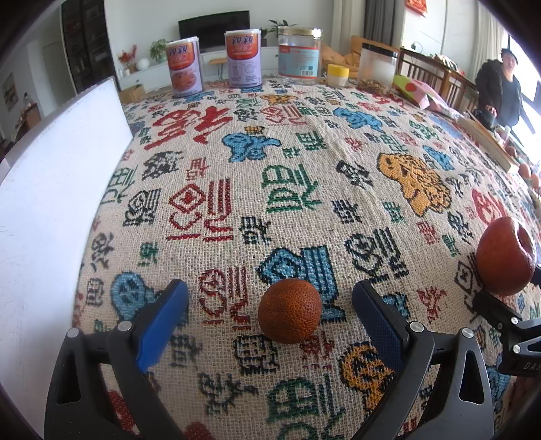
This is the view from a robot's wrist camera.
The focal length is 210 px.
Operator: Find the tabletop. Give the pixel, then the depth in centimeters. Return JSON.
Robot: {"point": [304, 162], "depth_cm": 18.3}
